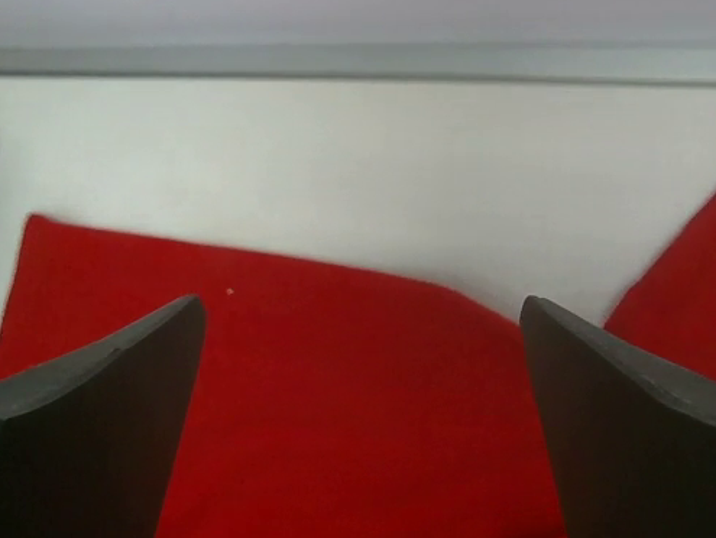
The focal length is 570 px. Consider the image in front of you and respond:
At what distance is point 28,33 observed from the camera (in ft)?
1.499

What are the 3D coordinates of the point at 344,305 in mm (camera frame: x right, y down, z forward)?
(-8, 22, 347)

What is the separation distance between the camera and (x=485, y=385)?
0.311 m

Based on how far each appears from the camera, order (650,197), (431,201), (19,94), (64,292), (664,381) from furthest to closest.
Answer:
(19,94) → (64,292) → (431,201) → (650,197) → (664,381)

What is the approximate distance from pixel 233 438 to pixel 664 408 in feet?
1.015

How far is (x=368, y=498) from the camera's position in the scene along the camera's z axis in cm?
32.2

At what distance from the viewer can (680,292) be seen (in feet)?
0.936

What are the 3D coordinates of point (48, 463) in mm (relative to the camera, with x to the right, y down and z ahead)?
(-43, 27, 80)

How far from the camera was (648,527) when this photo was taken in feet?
0.281

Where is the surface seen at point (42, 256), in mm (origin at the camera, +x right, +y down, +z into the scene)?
(-240, -10, 429)

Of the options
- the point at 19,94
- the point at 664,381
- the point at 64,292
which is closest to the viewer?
the point at 664,381

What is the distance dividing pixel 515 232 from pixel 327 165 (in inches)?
5.11

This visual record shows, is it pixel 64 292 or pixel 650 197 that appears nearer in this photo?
pixel 650 197

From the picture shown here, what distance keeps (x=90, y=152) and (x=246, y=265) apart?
0.177m

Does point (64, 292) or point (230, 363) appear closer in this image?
point (230, 363)

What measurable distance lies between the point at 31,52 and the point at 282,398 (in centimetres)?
38.7

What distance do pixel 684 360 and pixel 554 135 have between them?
142 millimetres

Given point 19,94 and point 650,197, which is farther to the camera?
point 19,94

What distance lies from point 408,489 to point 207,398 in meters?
0.140

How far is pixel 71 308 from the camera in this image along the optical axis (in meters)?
0.413

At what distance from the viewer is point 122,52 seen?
0.452m

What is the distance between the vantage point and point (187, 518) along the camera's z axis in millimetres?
354

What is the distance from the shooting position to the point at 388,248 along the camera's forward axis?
34.9 cm
